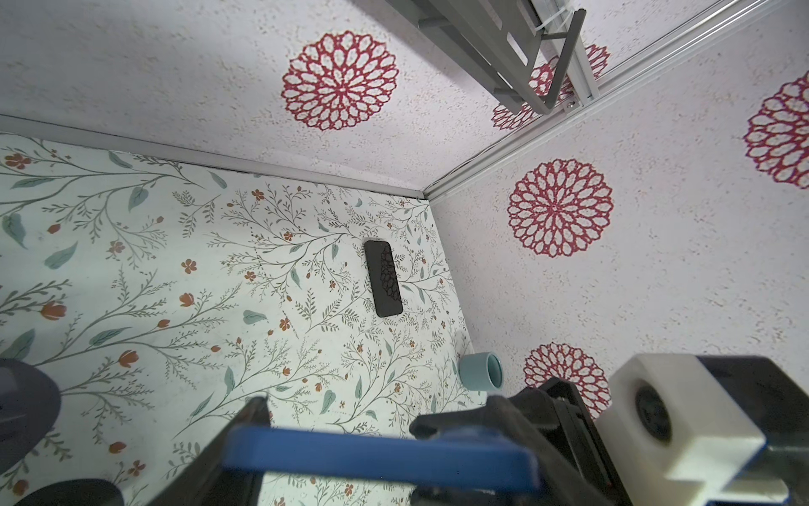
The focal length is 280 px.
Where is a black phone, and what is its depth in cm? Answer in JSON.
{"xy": [384, 278], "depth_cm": 56.3}
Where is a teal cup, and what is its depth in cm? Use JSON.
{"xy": [482, 372], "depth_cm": 61.0}
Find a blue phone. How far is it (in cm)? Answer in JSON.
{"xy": [372, 456], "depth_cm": 5.4}
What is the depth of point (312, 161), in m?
0.546
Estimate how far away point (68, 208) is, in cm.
29.2
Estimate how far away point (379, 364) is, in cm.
49.3
